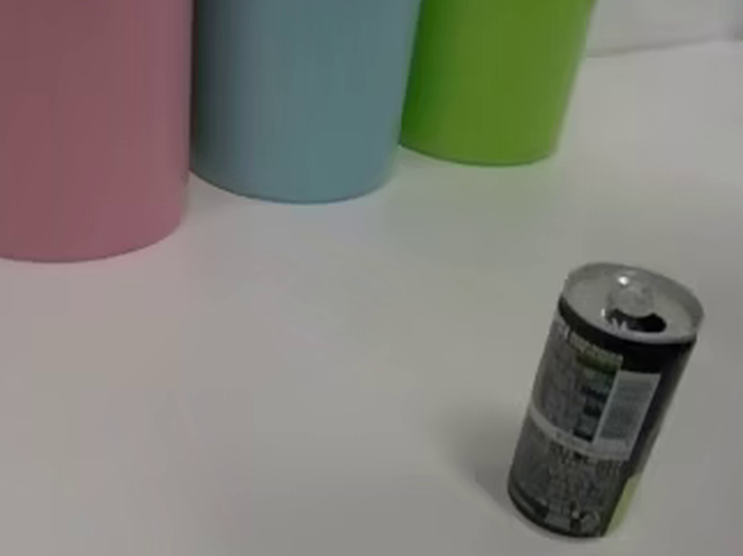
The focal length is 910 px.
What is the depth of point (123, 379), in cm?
43.6
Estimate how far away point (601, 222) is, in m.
0.63
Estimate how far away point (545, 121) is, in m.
0.68
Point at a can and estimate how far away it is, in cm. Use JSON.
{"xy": [612, 356], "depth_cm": 32.2}
